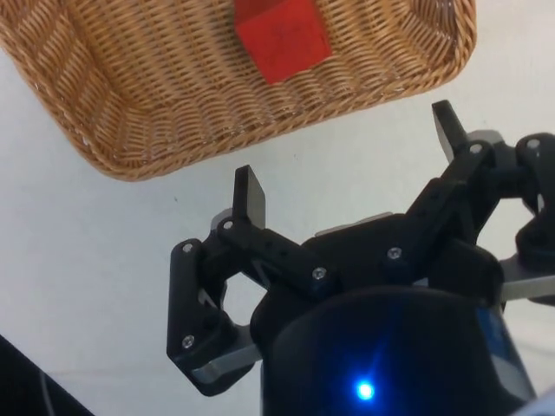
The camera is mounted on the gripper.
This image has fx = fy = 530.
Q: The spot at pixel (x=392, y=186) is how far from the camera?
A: 53.0 centimeters
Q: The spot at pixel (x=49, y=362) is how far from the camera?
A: 68.6 centimeters
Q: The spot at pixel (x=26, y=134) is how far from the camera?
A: 45.7 centimeters
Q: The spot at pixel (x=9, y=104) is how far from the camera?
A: 43.7 centimeters
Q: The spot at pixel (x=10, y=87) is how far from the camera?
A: 42.8 centimeters
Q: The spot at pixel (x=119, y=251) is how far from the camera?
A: 56.0 centimeters
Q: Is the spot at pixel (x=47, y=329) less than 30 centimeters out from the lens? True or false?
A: false
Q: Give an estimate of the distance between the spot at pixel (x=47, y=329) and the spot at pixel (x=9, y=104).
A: 31.1 centimeters
